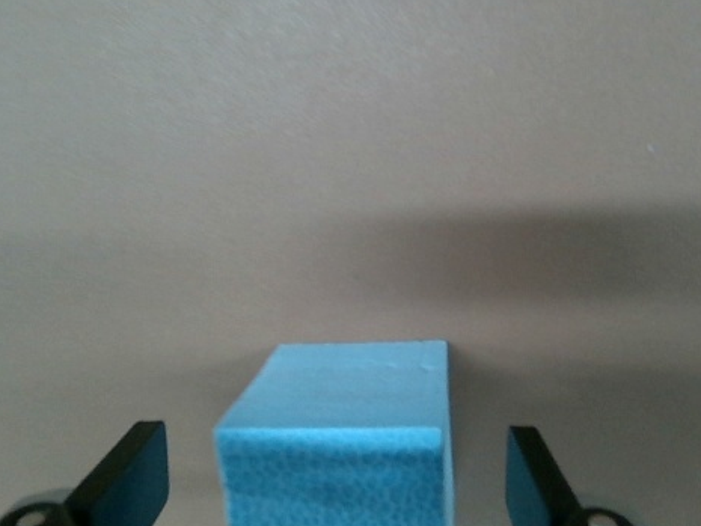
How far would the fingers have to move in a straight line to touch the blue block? 2.3 cm
